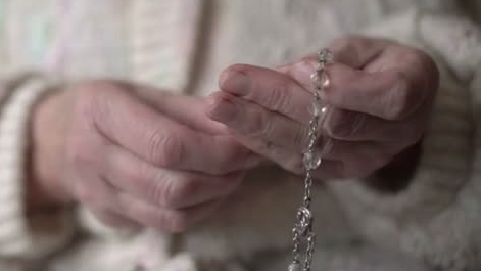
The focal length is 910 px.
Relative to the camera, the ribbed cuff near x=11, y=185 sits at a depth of 48.9 cm.
